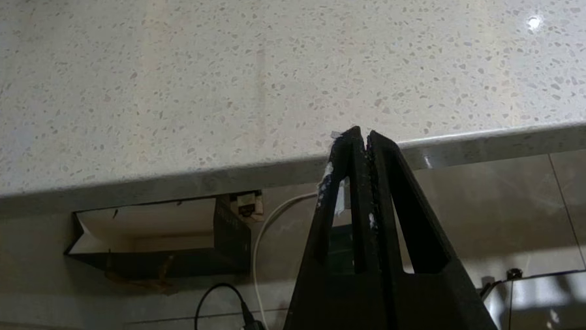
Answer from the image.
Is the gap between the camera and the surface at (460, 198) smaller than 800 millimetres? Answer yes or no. No.
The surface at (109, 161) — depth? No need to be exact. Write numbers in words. Two hundred seventy millimetres.
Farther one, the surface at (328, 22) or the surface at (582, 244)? The surface at (582, 244).
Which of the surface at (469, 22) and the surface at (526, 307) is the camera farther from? The surface at (526, 307).
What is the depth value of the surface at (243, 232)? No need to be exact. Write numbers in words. One thousand one hundred thirty-five millimetres.
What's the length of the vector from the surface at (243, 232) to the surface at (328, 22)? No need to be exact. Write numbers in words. Nine hundred eleven millimetres.
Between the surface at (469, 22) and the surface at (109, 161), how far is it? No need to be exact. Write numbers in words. Two hundred forty-three millimetres.
